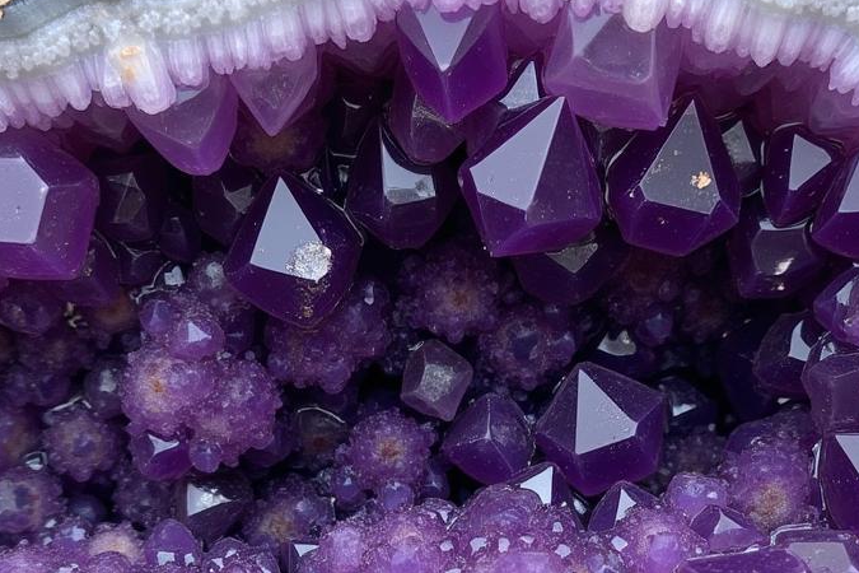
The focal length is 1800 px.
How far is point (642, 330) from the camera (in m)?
0.225
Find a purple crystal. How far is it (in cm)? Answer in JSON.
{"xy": [533, 183], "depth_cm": 19.8}
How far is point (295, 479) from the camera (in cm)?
23.0
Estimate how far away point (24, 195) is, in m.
0.198
